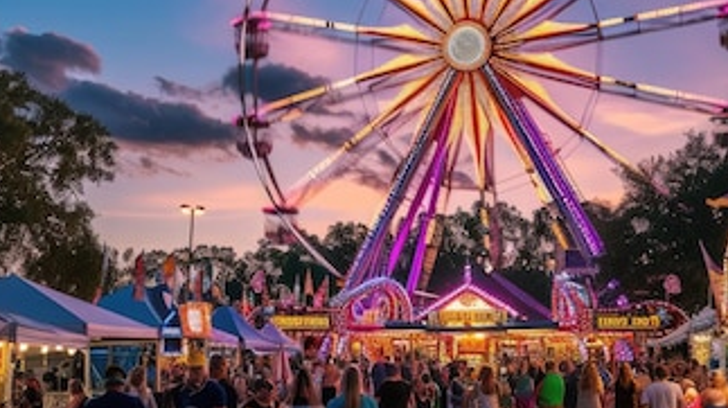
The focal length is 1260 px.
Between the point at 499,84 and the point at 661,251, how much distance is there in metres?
27.1

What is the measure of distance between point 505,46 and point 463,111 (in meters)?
2.70

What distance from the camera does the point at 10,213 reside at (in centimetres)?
4839

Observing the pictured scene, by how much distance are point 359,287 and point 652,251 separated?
23.1m

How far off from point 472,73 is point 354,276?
33.7 ft

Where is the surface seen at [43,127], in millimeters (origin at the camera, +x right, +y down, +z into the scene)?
(-12479, -2999, 49661)

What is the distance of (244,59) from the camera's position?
4025cm

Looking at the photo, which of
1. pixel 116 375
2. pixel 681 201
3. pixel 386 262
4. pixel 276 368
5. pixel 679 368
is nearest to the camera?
pixel 116 375

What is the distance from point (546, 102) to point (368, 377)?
479 inches

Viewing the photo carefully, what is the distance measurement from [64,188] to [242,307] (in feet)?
28.4

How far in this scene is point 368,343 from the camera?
5033cm

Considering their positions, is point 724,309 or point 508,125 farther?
point 508,125

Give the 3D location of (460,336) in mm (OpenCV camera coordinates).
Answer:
(3972, 5433, 51838)

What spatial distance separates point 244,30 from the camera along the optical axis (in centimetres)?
3975

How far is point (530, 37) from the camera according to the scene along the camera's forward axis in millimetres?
38589

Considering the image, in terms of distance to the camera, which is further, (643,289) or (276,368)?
(643,289)

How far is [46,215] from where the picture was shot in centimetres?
4895

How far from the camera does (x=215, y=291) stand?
41.9 m

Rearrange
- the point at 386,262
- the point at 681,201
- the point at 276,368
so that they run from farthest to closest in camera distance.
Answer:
the point at 681,201
the point at 386,262
the point at 276,368

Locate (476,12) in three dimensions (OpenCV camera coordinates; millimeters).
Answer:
(3515, -5973, 39171)

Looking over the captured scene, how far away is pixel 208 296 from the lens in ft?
155

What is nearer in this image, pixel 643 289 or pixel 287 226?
pixel 287 226

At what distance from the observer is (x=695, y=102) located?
37.2 m
